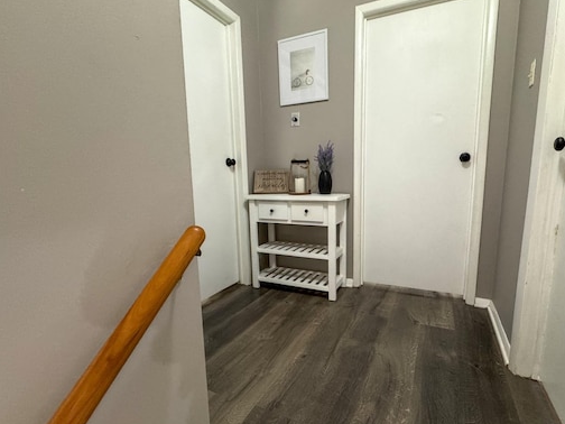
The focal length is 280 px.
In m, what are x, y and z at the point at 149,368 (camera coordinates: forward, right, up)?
(0.60, -0.27, -0.33)

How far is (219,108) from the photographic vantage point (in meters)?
2.11

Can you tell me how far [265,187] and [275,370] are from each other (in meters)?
1.33

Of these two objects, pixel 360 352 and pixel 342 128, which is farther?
pixel 342 128

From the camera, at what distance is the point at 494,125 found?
5.30 ft

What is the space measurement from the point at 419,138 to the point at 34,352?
6.73 feet

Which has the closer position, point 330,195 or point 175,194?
point 175,194

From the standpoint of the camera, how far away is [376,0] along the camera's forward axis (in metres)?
1.85

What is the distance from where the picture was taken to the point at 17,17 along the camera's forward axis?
16.5 inches

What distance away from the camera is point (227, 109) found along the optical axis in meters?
2.17

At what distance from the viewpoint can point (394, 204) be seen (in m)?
1.99

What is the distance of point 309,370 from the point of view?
1256 millimetres

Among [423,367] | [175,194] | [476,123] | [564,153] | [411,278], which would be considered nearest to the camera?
[175,194]

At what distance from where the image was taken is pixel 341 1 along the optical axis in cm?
195

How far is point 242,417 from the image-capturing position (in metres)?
1.04

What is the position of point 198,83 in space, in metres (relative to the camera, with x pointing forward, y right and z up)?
(1.95, -0.54, 0.85)

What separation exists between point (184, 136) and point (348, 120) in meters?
1.61

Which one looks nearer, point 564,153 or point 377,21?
point 564,153

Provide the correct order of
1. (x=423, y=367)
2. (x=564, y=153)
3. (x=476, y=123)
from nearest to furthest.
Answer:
1. (x=564, y=153)
2. (x=423, y=367)
3. (x=476, y=123)

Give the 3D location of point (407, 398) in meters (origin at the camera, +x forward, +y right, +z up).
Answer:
(1.05, 0.50, -0.74)

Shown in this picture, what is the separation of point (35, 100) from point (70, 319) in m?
0.33

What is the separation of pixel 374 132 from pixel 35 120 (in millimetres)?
1924

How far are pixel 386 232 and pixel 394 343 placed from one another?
33.6 inches
